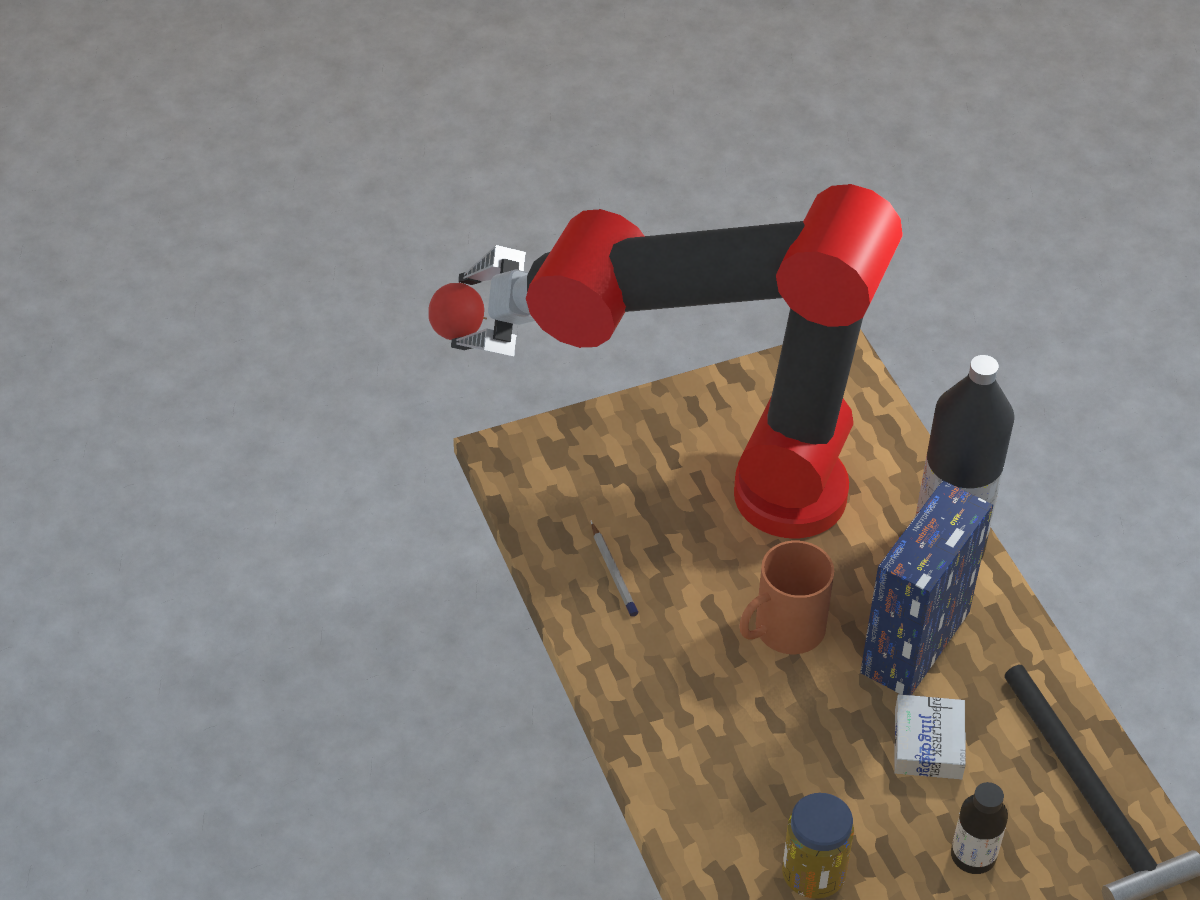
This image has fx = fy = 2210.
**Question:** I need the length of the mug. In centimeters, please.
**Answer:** 13

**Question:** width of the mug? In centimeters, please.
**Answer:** 8

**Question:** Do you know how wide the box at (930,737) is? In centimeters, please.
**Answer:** 8

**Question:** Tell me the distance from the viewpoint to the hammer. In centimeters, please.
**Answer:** 237

